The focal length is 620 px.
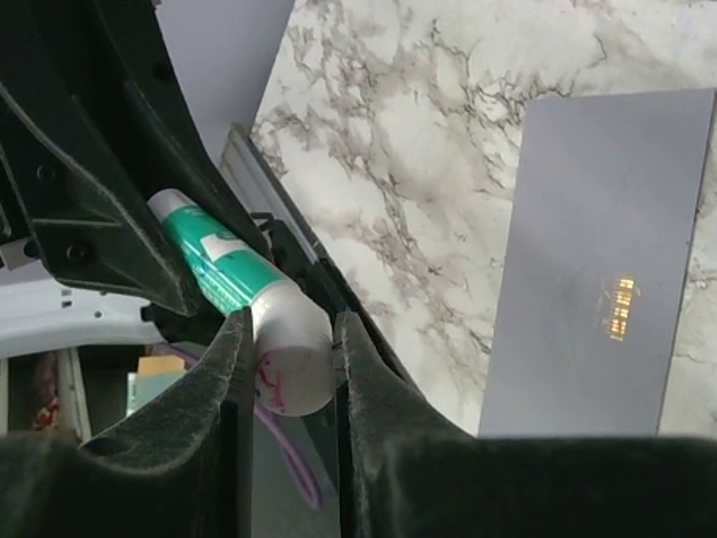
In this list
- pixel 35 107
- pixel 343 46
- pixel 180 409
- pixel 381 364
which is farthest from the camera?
pixel 343 46

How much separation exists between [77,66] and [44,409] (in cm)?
291.6

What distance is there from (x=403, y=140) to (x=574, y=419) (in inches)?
9.59

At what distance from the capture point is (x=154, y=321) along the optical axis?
1.615 ft

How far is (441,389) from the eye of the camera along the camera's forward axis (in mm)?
433

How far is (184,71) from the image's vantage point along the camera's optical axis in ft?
2.307

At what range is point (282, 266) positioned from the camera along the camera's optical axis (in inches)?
24.18

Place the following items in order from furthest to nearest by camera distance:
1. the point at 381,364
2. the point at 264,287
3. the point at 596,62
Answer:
the point at 596,62 → the point at 264,287 → the point at 381,364

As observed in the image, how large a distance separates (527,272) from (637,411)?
99 millimetres

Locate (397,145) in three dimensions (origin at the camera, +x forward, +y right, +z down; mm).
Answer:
(488, 30, -98)

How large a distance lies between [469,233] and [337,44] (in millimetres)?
262

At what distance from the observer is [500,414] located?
0.386m

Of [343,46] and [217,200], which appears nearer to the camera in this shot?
[217,200]

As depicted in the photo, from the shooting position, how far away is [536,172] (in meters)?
0.370

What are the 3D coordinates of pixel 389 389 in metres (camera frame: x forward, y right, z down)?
(0.096, 0.005, 0.018)

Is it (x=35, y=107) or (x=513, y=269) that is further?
(x=513, y=269)

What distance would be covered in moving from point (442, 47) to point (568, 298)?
21.1 cm

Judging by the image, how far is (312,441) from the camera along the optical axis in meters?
0.565

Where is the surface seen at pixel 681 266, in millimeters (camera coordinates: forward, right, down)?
(297, 153, -1)

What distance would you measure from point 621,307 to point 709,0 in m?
0.153

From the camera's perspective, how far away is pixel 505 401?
1.260 ft

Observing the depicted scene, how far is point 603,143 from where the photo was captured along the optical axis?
0.334 meters

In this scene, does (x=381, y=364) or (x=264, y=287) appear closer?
(x=381, y=364)
